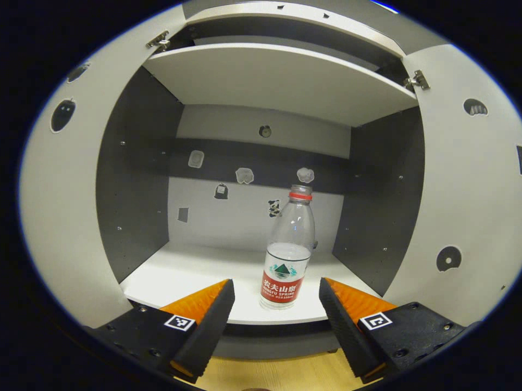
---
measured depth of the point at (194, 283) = 282 millimetres
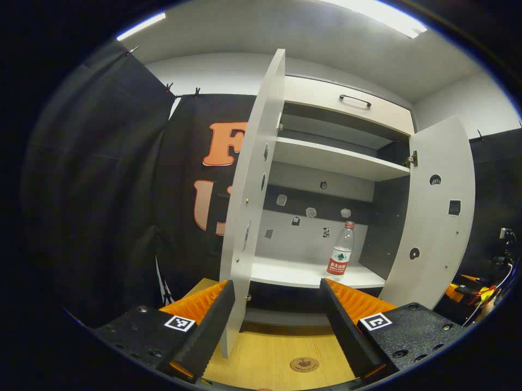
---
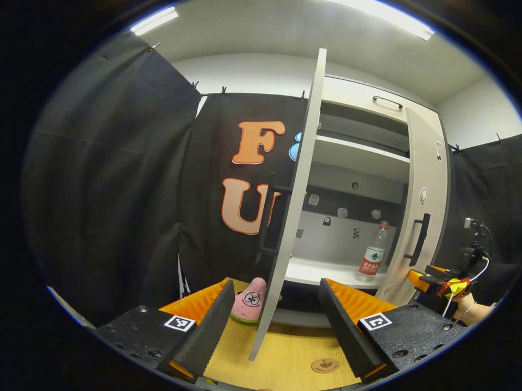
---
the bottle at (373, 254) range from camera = 412 millimetres
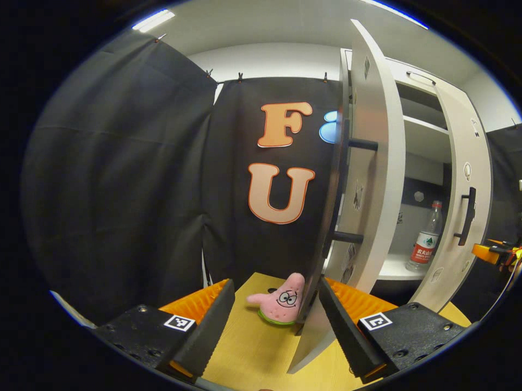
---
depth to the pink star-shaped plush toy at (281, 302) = 461 millimetres
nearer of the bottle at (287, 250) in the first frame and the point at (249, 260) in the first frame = the bottle at (287, 250) in the first frame
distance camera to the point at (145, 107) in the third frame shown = 611 millimetres
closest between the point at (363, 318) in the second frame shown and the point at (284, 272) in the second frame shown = the point at (363, 318) in the second frame shown
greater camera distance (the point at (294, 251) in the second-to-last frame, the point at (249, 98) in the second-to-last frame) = the point at (249, 98) in the second-to-last frame
